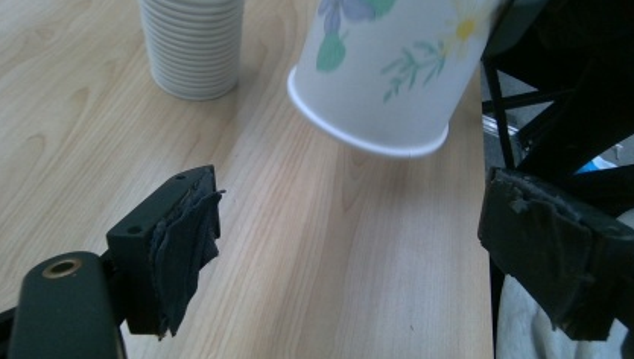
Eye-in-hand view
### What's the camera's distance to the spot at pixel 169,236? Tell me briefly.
The distance from the camera to the spot at pixel 169,236 is 7.1 cm.

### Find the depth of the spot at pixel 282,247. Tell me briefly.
The distance from the camera to the spot at pixel 282,247 is 23.0 cm.

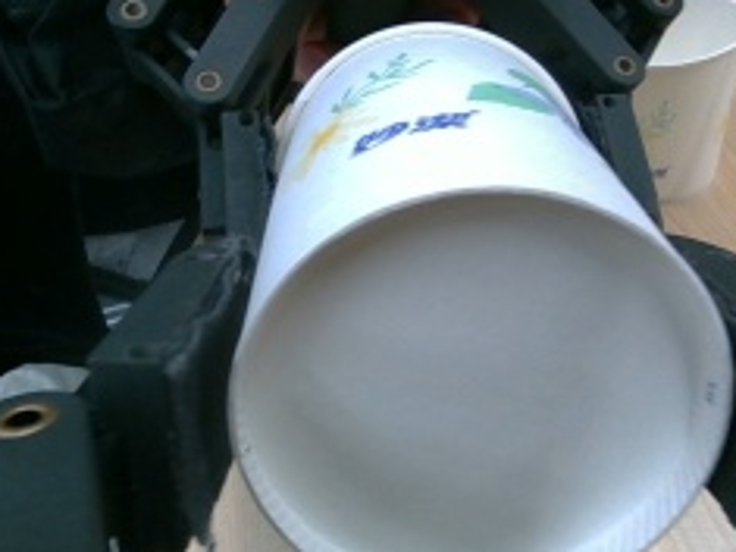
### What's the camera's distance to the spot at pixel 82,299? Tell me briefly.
The distance from the camera to the spot at pixel 82,299 is 48.4 cm.

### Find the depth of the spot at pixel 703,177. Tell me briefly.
The distance from the camera to the spot at pixel 703,177 is 31.9 cm.

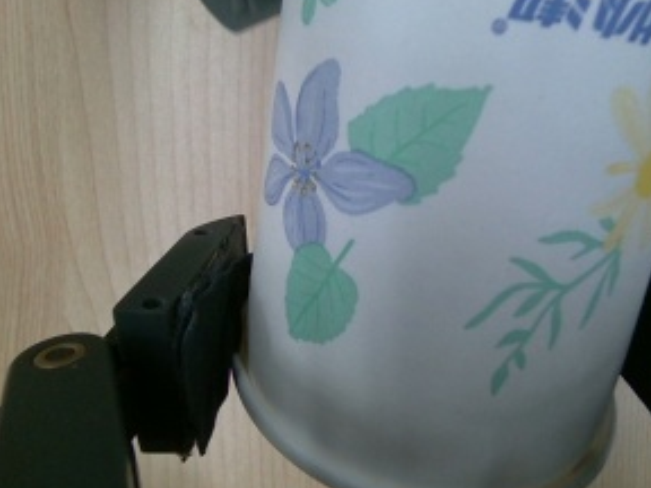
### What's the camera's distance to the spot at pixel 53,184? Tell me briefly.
The distance from the camera to the spot at pixel 53,184 is 19.1 cm.

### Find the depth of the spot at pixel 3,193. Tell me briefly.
The distance from the camera to the spot at pixel 3,193 is 19.2 cm.

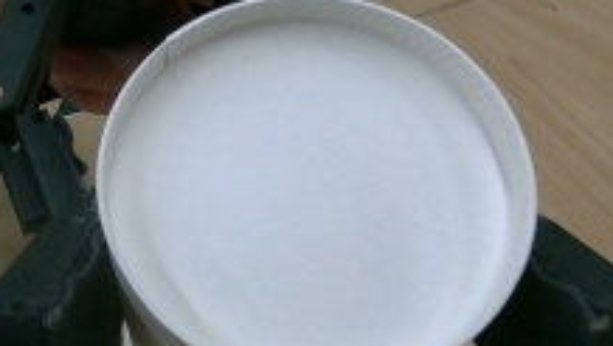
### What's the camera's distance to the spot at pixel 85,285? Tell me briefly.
The distance from the camera to the spot at pixel 85,285 is 7.2 cm.

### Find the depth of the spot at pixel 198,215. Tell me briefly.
The distance from the camera to the spot at pixel 198,215 is 8.1 cm.

